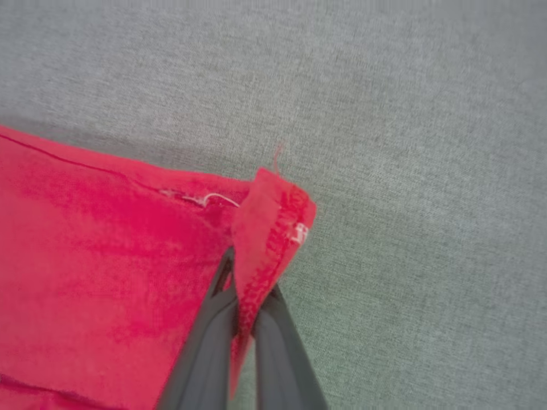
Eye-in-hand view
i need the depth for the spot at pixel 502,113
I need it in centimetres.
Around 17.5 cm.
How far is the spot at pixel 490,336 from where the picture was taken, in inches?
The spot at pixel 490,336 sits about 6.0 in away.
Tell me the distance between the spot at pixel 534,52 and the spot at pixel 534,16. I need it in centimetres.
It's about 3.2 cm.
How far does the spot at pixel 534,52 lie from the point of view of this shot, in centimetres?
It's roughly 19.0 cm from the lens.
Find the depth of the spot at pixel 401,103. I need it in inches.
Approximately 6.7 in.
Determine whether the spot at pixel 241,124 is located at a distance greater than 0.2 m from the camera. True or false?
False
